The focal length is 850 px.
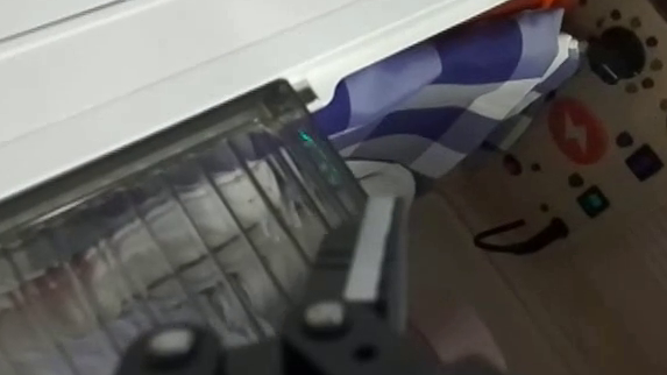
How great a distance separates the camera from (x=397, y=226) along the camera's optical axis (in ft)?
0.488

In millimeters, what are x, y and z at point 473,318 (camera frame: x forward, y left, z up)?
(563, -93, -87)

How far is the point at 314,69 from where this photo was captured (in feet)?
0.992

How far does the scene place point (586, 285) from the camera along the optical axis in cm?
54.5

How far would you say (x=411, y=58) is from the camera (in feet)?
1.167

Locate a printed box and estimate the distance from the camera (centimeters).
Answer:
(650, 126), 41.6 centimeters

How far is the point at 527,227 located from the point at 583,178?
0.244 feet

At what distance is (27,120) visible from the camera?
270 millimetres

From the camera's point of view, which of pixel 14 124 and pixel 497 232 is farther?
pixel 497 232

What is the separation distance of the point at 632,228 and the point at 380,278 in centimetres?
39.6

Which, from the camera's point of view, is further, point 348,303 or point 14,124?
point 14,124

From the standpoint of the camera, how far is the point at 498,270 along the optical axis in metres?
0.585

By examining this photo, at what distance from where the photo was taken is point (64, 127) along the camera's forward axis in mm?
271

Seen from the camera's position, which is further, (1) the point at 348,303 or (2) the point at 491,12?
(2) the point at 491,12

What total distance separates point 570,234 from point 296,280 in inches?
11.09

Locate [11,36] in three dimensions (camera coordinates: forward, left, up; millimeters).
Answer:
(278, 97, 47)

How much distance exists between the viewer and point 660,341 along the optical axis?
527mm

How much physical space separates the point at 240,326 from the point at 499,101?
7.73 inches
